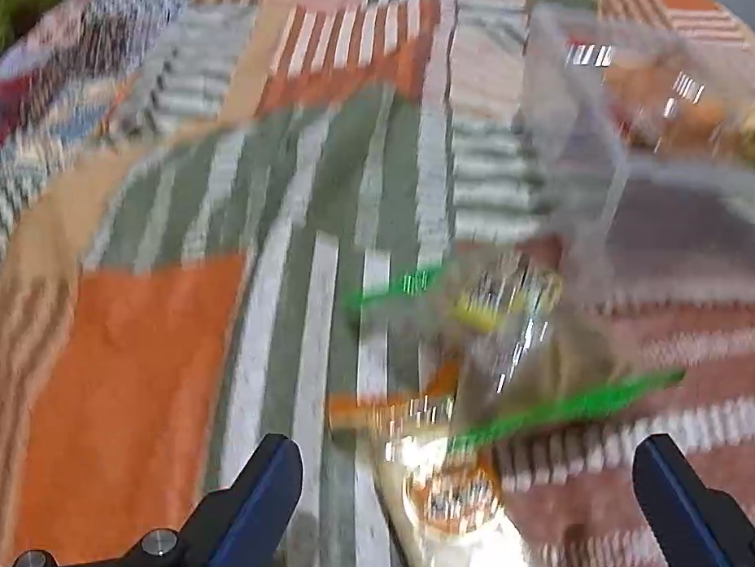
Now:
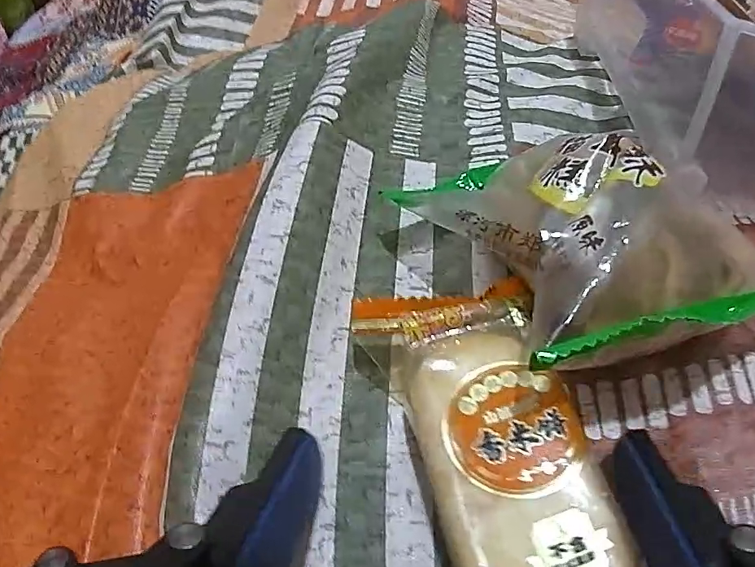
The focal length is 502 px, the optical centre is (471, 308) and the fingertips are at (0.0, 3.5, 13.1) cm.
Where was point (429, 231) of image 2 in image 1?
[384, 324]
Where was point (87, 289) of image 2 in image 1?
[102, 361]
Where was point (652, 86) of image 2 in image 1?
[575, 180]
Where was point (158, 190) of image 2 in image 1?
[158, 273]
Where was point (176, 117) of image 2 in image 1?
[167, 201]
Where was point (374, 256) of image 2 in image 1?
[342, 340]
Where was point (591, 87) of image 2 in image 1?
[528, 171]
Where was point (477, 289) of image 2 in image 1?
[422, 379]
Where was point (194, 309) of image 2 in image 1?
[200, 385]
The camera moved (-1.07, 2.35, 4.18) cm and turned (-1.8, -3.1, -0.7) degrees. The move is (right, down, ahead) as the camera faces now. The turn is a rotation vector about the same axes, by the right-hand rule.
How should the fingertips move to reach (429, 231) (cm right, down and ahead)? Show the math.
In image 1: (384, 324)
Lens distortion: small
Without the rotation = (384, 324) rotated by (1.8, 3.1, 0.7) degrees = (412, 307)
Parallax in y = 307 - 231 = 76 px
Pixels from centre = 307 - 308 = -1 px
Depth = (focal length * move down - pixels from centre * move ahead) / parallax = (502 * 2.35 - (-1) * 4.18) / 76 = (1179.7 - (-4.18)) / 76 = 1183.88 / 76 = 15.6 cm
Right of the camera = (x - centre x) * depth / focal length = (429 - 471) * 15.6 / 502 = -1.3 cm
Down from the camera = (y - centre y) * depth / focal length = (231 - 308) * 15.6 / 502 = -2.4 cm
From the fingertips = (right, down, depth) - fingertips = (-1.3, -2.4, 15.6) - (0.0, 3.5, 13.1) = (-1.3, -5.9, 2.5) cm
If I closed now, would that point be between the fingertips? no
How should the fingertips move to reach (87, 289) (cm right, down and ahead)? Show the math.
In image 1: (102, 361)
Lens distortion: large, but it has little effect on this depth
Without the rotation = (102, 361) rotated by (1.8, 3.1, 0.7) degrees = (143, 339)
Parallax in x = 143 - 87 = 56 px
Pixels from centre = 143 - 471 = -328 px
Depth = (focal length * move right - pixels from centre * move ahead) / parallax = (502 * (-1.07) - (-328) * 4.18) / 56 = (-537.14 - (-1371.04)) / 56 = 833.9 / 56 = 14.9 cm
Right of the camera: about -14.6 cm
Down from the camera: about -0.7 cm
From the fingertips = (right, down, depth) - fingertips = (-14.6, -0.7, 14.9) - (0.0, 3.5, 13.1) = (-14.6, -4.2, 1.8) cm
If I closed now, would that point be between the fingertips? no
